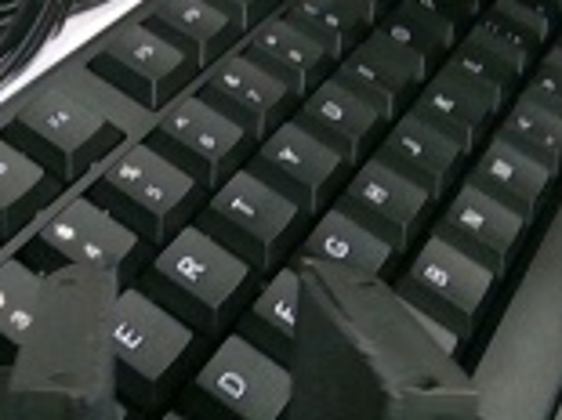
**From where this photo was taken, how far away is pixel x=143, y=204, in inches? Answer in JSON.**
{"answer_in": 5.8}

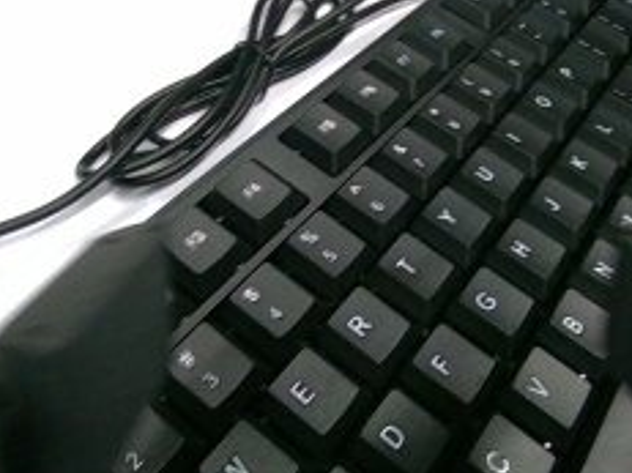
**From where this photo was taken, how far away is the flat black plastic computer keyboard near x=469, y=206, in inches? Answer in JSON.**
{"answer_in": 5.8}

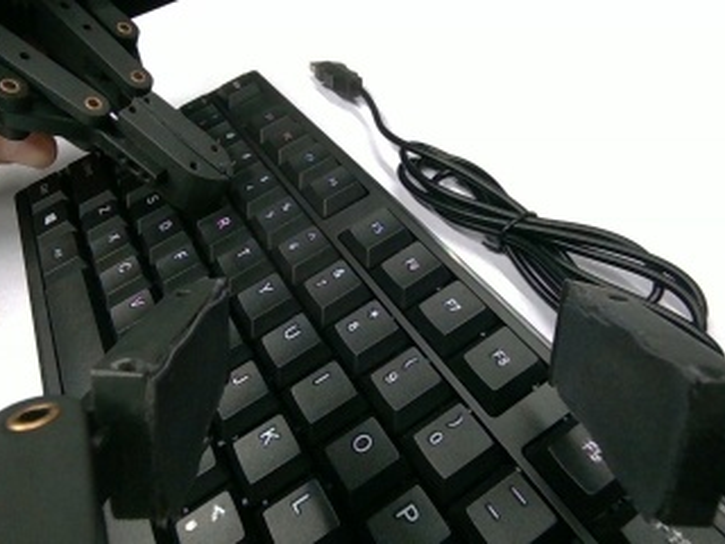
**From where this photo was taken, how far away is the USB plug near x=336, y=75, in inches? Answer in JSON.**
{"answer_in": 9.5}

